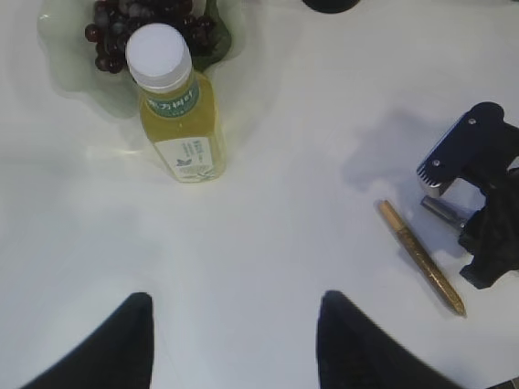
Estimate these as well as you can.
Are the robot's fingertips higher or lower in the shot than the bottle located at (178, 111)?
lower
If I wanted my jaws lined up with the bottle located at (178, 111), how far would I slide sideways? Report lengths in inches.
1.5in left
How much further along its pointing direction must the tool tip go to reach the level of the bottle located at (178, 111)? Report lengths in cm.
around 22.9cm
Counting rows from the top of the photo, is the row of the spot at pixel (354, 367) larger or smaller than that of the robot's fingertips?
larger
